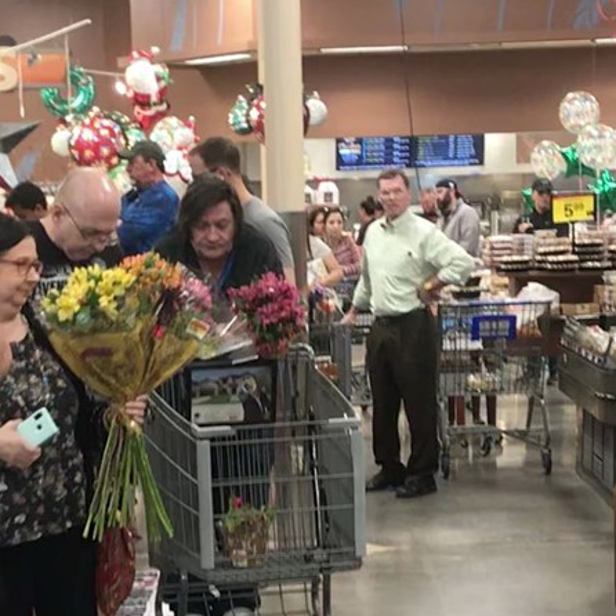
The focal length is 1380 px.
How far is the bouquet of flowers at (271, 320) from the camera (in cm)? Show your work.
Endpoints: (243, 286), (281, 355)
Real size ≈ 25.5 cm
Size in the image = sqrt((281 - 243)^2 + (355 - 286)^2) = 79 px
Depth = focal length * real size / size in the image = 1380 * 25.5 / 79 = 445.4 cm
